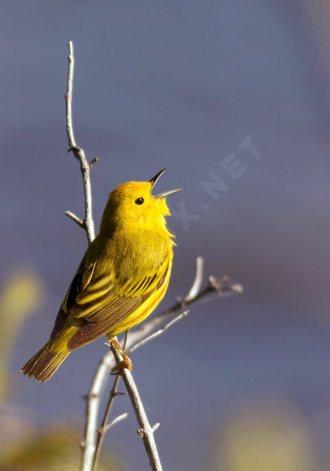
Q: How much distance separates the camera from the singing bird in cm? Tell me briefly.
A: About 38 centimeters from the camera.
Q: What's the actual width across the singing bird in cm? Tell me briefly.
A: My estimate is 4 centimeters.
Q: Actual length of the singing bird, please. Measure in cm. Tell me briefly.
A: Probably 12 centimeters.
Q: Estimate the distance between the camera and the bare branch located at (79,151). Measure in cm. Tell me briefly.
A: Its depth is about 37 centimeters.
